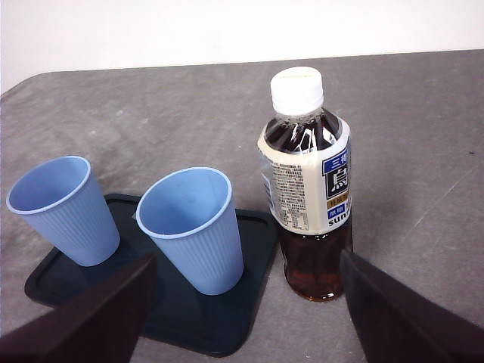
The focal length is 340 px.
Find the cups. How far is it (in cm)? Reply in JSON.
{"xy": [64, 208], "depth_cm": 31.7}
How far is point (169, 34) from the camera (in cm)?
72.1
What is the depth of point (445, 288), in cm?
29.9
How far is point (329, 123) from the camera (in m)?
0.21
